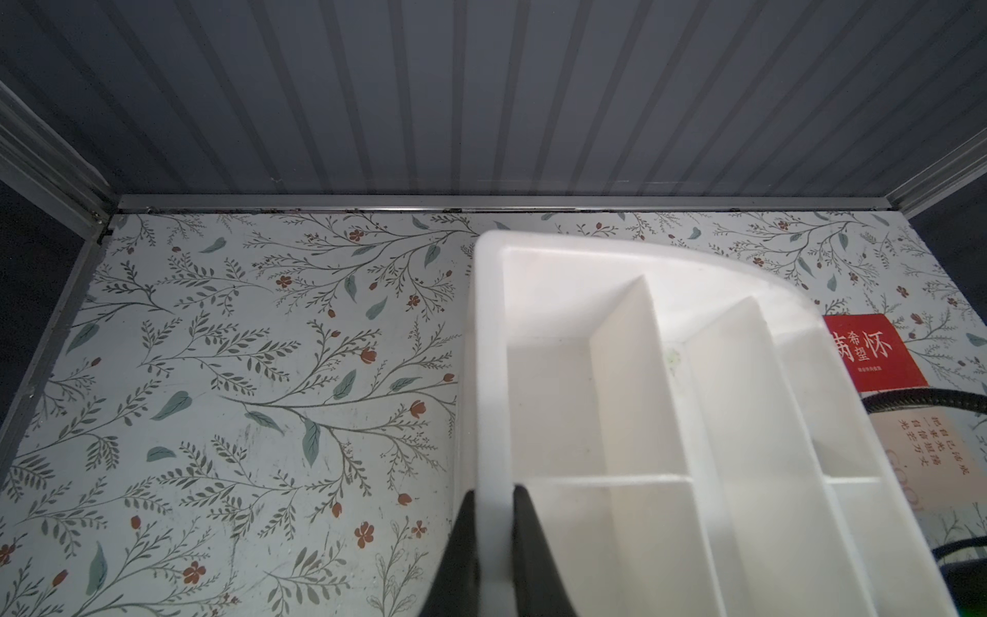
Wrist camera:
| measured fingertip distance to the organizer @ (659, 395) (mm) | 86 |
